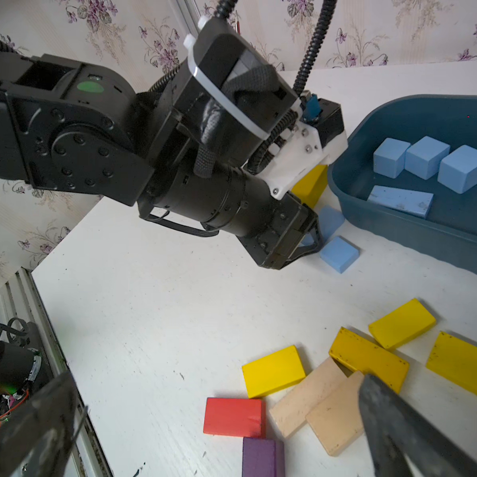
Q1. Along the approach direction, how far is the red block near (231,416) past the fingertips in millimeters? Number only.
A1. 98

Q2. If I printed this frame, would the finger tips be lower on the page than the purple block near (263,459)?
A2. no

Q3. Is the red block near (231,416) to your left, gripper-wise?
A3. no

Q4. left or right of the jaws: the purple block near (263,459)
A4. right

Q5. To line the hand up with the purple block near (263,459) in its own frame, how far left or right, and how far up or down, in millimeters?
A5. right by 35, down by 166

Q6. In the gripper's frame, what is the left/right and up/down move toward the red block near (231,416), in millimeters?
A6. right by 10, down by 175

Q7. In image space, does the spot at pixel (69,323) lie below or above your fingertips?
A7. above

